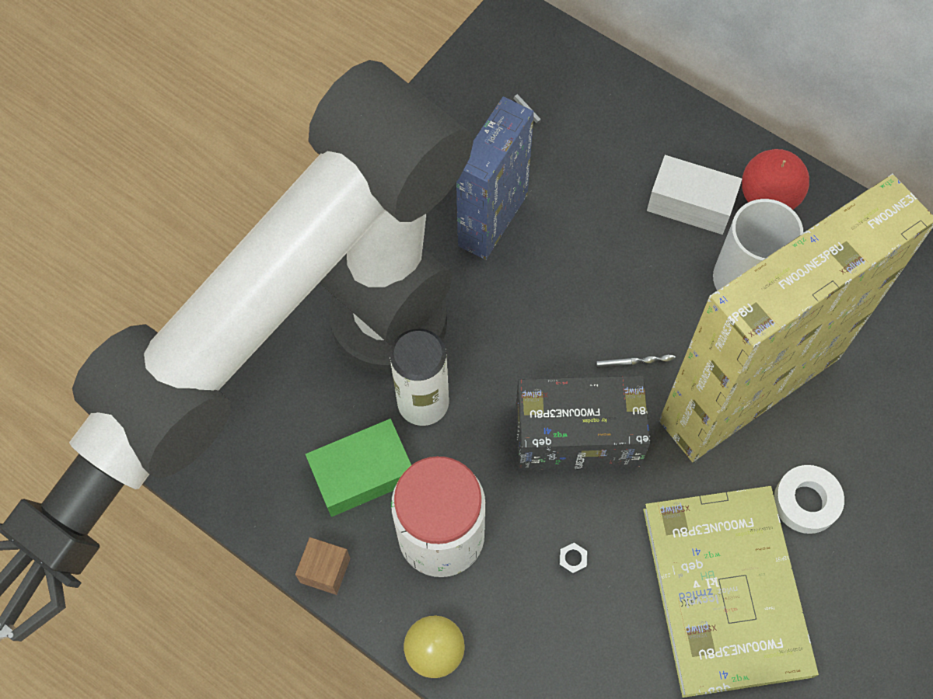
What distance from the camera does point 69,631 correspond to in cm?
189.3

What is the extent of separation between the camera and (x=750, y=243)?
4.356ft

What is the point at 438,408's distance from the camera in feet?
4.047

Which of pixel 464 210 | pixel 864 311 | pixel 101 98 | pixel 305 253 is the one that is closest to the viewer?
pixel 305 253

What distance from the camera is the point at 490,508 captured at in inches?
48.61

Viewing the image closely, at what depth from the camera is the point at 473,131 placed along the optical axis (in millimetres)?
1408

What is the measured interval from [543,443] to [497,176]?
10.47 inches

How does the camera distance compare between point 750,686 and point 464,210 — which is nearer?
point 750,686

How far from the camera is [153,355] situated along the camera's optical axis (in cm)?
105.4

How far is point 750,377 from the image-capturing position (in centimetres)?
107.1

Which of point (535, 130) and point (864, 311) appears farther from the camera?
point (535, 130)

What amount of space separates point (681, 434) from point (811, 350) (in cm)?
15.9

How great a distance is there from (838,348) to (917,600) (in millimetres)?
256

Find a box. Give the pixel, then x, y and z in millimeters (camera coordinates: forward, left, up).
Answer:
[494, 178], at (1209, -28, 168)

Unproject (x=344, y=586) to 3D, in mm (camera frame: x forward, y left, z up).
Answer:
(1205, 119, -232)

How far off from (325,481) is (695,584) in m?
0.371

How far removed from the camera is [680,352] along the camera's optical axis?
1300 millimetres

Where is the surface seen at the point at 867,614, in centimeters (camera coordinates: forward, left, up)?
(119.1, -38.6, -25.6)
